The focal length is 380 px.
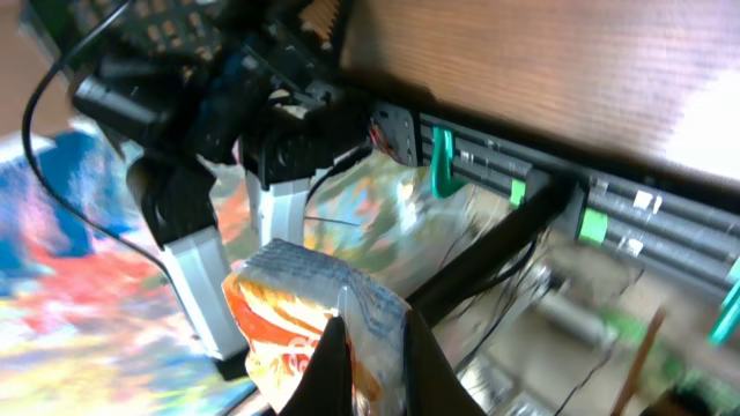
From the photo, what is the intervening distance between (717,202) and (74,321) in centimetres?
119.3

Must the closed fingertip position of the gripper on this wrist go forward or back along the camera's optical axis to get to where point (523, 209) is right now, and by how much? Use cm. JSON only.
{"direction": "forward", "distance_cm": 17.1}

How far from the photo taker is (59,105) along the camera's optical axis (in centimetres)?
71.7

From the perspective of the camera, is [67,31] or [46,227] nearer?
[67,31]

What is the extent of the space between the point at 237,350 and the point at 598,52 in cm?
43.8

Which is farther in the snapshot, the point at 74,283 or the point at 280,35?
the point at 74,283

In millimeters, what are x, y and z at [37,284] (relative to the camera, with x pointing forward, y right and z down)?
(836, -741, 177)

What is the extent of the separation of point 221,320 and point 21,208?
26.50 inches

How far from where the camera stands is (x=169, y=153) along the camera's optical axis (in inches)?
12.52

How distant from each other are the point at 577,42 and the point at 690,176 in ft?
0.356

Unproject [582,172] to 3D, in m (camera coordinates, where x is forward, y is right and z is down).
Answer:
(0.262, 0.152, -0.024)

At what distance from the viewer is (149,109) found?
0.294 metres

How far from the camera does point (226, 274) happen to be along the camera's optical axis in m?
0.384

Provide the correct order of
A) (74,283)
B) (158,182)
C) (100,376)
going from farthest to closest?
(100,376) > (74,283) > (158,182)

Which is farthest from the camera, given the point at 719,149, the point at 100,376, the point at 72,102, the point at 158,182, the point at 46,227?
the point at 100,376

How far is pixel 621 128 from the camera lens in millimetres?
246

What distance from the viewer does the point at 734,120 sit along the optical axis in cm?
19.9

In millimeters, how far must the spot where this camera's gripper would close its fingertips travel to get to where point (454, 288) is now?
135

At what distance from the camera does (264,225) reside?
40.3 cm

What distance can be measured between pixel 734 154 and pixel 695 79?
0.155 ft

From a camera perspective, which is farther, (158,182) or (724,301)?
(158,182)

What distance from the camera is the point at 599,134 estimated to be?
0.851 feet

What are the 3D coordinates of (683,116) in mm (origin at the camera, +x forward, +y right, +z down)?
(216, 184, -52)

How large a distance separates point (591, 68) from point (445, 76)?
0.130m

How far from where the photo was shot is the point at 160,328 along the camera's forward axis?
105.7 cm

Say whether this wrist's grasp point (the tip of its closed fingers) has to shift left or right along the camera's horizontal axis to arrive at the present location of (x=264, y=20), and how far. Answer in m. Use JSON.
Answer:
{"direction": "left", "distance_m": 0.076}

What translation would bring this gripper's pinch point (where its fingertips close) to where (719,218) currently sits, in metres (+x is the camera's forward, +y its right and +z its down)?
(0.114, 0.199, -0.028)
